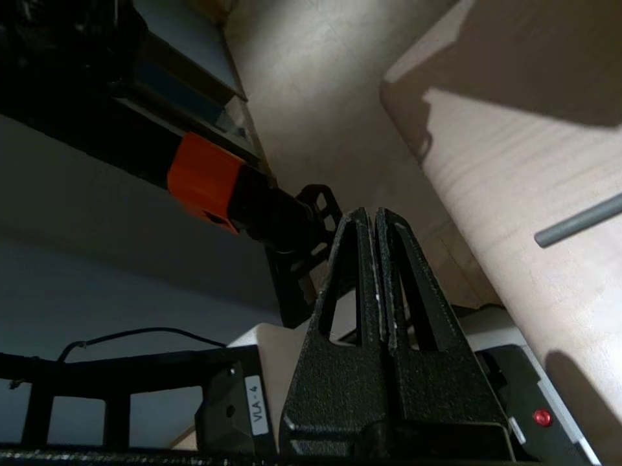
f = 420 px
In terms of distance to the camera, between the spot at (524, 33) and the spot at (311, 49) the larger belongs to the spot at (311, 49).
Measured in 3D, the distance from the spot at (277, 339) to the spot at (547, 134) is 26.4 centimetres.
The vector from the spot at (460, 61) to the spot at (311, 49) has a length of 161.4 centimetres.
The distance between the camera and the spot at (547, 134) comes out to 31.0 centimetres.
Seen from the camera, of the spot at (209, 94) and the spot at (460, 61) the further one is the spot at (209, 94).
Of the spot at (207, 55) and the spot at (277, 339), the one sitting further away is the spot at (207, 55).
